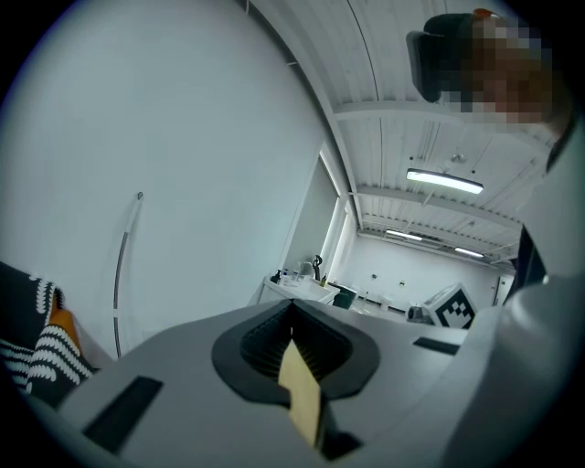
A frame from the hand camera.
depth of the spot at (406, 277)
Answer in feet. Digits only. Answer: 13.4
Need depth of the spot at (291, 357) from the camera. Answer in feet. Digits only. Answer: 1.4
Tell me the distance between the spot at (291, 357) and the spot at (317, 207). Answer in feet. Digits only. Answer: 6.4
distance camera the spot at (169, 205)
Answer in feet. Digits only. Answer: 1.6
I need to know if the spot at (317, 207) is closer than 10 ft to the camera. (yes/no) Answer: Yes.
